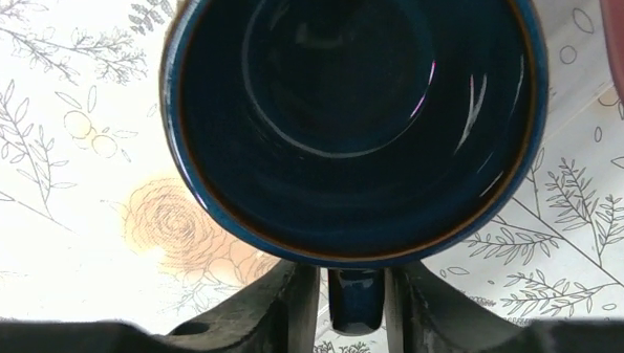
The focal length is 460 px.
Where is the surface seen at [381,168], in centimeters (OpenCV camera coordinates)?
(1.9, -0.2, 12.5)

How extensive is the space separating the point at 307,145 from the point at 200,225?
61mm

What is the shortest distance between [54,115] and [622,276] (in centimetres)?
22.8

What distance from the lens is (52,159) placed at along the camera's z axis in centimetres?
16.3

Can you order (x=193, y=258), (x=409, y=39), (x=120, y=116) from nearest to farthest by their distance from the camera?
1. (x=409, y=39)
2. (x=120, y=116)
3. (x=193, y=258)

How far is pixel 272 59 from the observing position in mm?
134

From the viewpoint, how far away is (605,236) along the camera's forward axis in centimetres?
17.4

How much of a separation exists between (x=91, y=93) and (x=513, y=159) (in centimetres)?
13.1

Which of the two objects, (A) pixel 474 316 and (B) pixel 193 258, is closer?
(A) pixel 474 316

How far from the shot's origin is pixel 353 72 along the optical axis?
136mm

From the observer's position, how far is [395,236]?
0.347 feet

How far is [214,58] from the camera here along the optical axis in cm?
10.9

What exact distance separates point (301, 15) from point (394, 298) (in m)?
0.082

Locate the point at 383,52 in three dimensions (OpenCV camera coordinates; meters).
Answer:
(0.021, -0.037, 0.134)

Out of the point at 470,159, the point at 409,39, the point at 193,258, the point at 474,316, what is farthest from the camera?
the point at 193,258

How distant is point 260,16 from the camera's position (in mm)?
127

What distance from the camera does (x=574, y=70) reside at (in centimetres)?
14.8

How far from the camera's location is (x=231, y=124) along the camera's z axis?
0.117m

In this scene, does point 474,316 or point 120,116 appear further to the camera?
point 120,116

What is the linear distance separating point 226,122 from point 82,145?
0.074 meters

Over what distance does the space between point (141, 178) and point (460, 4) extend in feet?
0.394

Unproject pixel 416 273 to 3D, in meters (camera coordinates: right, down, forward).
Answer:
(0.024, 0.022, 0.101)

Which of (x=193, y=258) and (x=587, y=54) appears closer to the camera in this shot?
(x=587, y=54)
